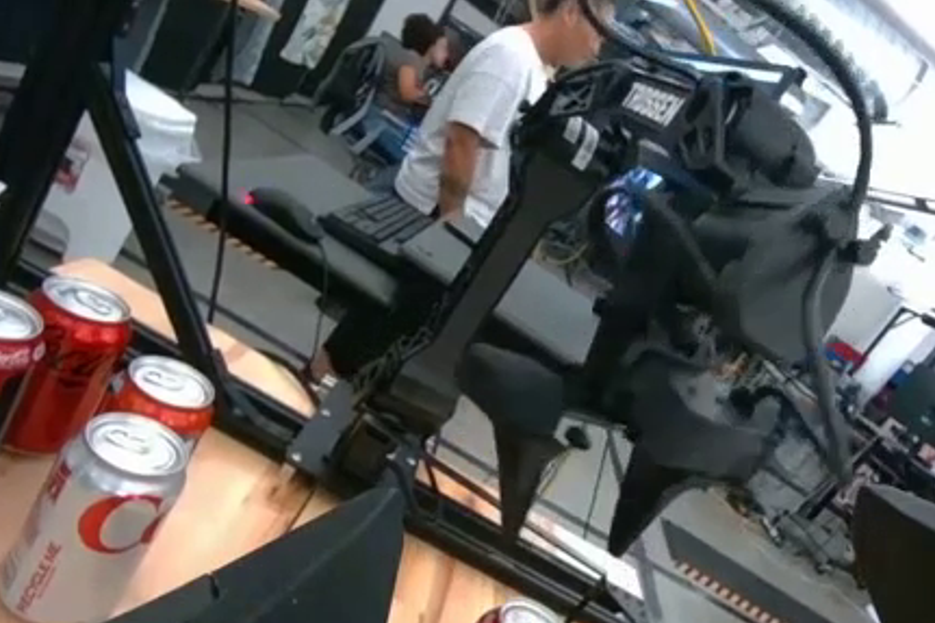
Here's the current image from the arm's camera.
How far are you from the red can at x=163, y=389? Measure from the fingertips.
A: 44.5 cm
B: 80.7 cm
C: 24.6 cm
Answer:
A
how far forward must the claw go to be level with the red-and-silver can at x=113, y=482
A: 14.7 cm
B: 24.0 cm
Answer:
B
Horizontal alignment with the red-and-silver can at x=113, y=482 requires moving which way, left or right?
A: right
B: left
Answer:
B
